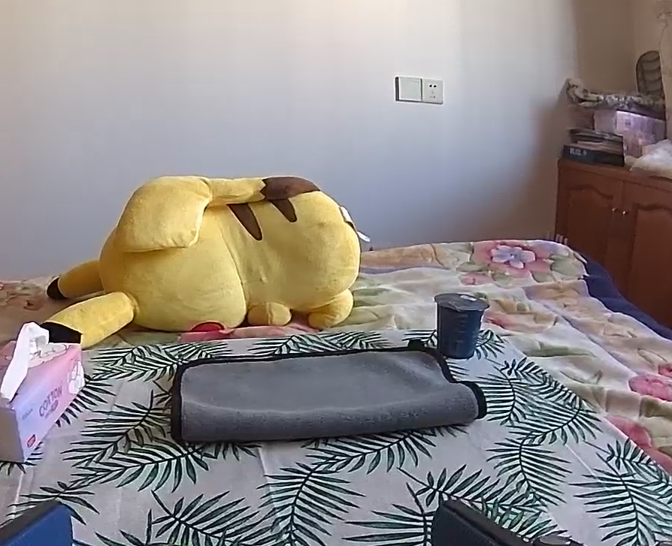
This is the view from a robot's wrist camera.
- Point to a tissue box, then give the depth in cm.
- (14, 401), 38.7 cm
- At which pixel can you see a dark cup, and how far away, in cm?
- (459, 324), 64.2 cm
- Work out which of the surface at (146, 396) and the surface at (629, 244) is closer to the camera.
- The surface at (146, 396)
- Where in the image do you see the grey towel, and how far from the camera (in cm)?
- (326, 393), 52.5 cm
- Pick the nearer of the surface at (573, 60) and the surface at (503, 402).
- The surface at (503, 402)
